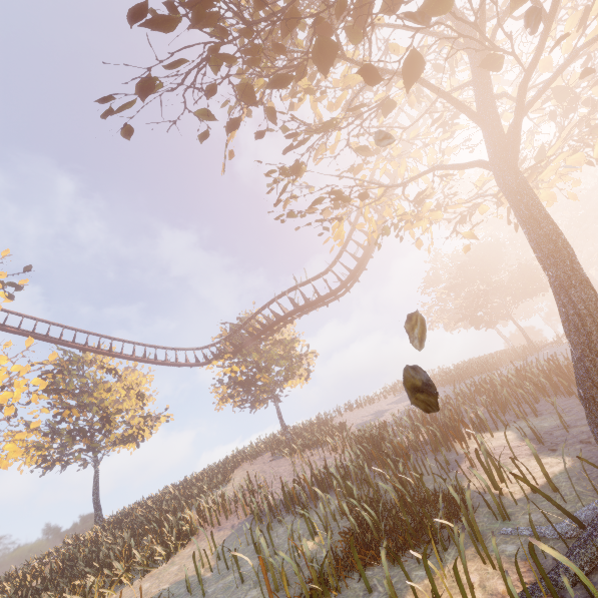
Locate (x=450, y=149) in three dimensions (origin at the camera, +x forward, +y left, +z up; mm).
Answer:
(9350, -4389, 4325)

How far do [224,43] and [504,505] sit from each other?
9.55m

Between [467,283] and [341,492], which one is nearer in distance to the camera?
[341,492]

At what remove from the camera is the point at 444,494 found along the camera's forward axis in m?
7.19

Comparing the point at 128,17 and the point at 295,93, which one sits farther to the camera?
the point at 295,93

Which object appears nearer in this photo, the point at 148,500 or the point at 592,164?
the point at 592,164

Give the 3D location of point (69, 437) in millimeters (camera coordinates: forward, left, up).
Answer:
(23208, 16710, -10085)

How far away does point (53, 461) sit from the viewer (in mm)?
24527

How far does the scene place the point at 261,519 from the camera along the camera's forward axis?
39.2 ft

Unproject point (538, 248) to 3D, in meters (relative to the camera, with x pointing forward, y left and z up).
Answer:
(4.91, -3.65, 0.76)

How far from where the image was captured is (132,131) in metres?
6.78

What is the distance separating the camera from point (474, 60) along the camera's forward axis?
5714mm

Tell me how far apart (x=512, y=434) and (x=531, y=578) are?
6607 mm

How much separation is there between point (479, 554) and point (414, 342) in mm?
4114

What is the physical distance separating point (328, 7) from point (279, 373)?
882 inches

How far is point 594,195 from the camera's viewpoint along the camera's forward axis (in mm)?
34811

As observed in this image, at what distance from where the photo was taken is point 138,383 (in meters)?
26.7

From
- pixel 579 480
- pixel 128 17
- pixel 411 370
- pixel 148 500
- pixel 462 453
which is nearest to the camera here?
pixel 411 370

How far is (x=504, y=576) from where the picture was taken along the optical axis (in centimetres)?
381

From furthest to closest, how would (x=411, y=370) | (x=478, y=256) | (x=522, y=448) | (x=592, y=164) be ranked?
(x=478, y=256) > (x=522, y=448) > (x=592, y=164) > (x=411, y=370)

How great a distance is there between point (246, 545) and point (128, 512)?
60.6 feet

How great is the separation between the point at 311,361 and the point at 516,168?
2277 centimetres

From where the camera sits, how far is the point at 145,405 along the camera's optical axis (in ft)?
93.0
